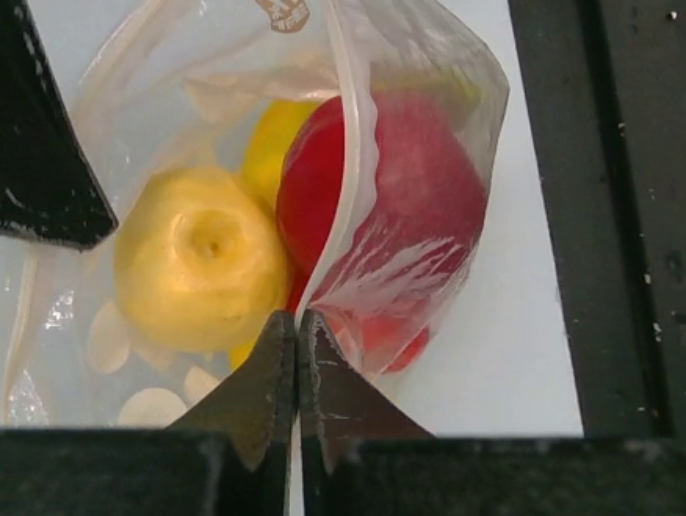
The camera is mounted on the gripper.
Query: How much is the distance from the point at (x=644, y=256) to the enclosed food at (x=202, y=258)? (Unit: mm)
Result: The distance is about 227 mm.
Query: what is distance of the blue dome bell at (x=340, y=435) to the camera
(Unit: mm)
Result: This image doesn't seem to have a blue dome bell in it.
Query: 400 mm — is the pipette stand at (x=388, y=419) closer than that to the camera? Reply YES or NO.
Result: No pipette stand in view, so I can't say.
